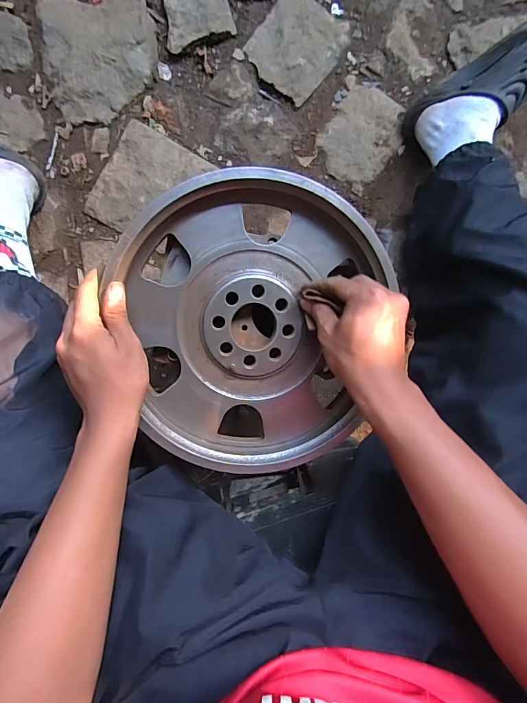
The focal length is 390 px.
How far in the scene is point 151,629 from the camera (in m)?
0.335

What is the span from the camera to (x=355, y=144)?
693mm

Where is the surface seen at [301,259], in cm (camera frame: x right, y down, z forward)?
(4.1, -10.1, 42.5)

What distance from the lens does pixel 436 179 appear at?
0.604 metres

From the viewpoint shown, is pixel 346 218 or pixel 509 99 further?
pixel 509 99

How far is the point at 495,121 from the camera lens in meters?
0.591

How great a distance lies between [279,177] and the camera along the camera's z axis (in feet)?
1.258

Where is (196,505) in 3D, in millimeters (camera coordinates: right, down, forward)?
(-70, 161, 407)

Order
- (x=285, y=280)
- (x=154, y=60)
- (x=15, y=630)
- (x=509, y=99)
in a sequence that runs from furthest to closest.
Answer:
(x=154, y=60), (x=509, y=99), (x=285, y=280), (x=15, y=630)

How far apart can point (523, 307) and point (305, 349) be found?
0.787ft

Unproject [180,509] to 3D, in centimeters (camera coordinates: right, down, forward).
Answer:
(-8.4, 15.9, 39.5)

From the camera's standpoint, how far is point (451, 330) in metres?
0.506

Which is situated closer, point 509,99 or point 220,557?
point 220,557

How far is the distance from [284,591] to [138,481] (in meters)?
0.182

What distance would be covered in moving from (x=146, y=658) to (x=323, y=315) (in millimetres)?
340

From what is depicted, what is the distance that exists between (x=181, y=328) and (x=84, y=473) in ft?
0.551

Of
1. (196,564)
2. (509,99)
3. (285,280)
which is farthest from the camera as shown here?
(509,99)

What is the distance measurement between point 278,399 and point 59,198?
52.7 centimetres

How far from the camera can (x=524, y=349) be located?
398 mm

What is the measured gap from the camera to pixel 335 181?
0.702 meters

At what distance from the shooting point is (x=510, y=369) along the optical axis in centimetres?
39.2

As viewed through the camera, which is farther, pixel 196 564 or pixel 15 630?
pixel 196 564

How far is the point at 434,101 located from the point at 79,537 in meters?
0.765
